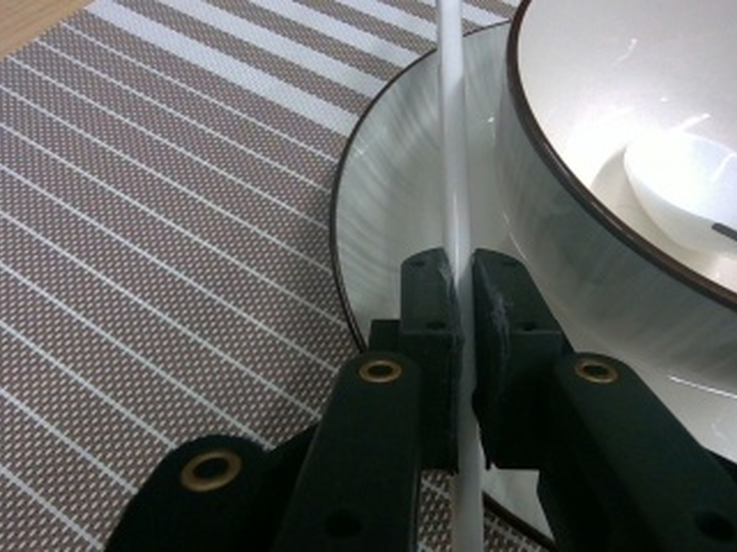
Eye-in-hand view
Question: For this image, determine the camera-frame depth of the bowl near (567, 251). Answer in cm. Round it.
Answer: 9 cm.

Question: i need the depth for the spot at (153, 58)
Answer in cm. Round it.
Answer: 21 cm.

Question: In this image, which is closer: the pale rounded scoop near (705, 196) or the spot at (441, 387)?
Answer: The spot at (441, 387).

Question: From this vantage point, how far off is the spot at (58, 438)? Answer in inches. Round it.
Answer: 5 in.

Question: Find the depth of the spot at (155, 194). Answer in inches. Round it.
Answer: 7 in.

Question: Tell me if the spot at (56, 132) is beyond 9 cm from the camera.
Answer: Yep.

